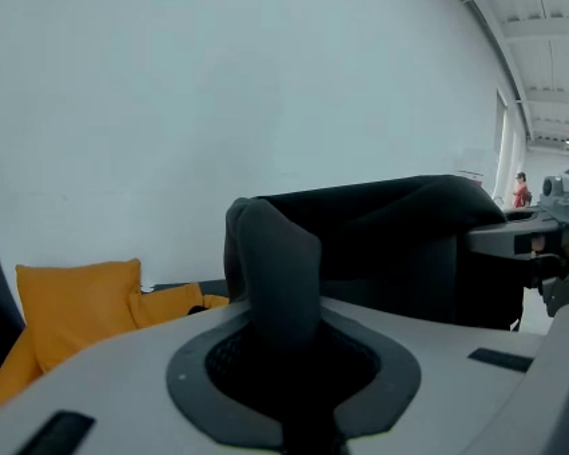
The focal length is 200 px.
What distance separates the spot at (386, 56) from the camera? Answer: 616 mm
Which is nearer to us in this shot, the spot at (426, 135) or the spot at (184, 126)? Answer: the spot at (184, 126)
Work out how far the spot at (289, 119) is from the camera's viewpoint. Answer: 564 mm
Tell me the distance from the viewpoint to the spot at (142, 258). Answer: 530 mm
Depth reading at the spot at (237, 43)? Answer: 417 mm
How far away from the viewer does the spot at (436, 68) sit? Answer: 760 mm
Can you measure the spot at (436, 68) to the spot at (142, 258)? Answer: 1626 mm
